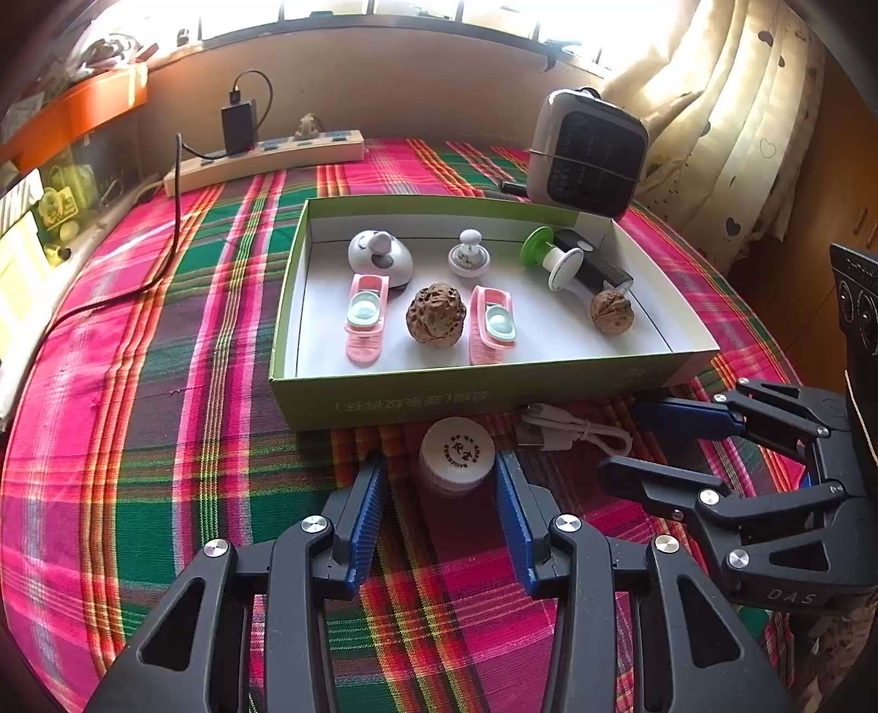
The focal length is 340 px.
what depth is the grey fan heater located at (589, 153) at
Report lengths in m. About 0.239 metres.
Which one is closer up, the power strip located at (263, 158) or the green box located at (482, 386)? Should be the green box.
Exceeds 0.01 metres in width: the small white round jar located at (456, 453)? yes
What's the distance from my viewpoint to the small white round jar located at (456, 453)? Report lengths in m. Close to 0.114 metres.
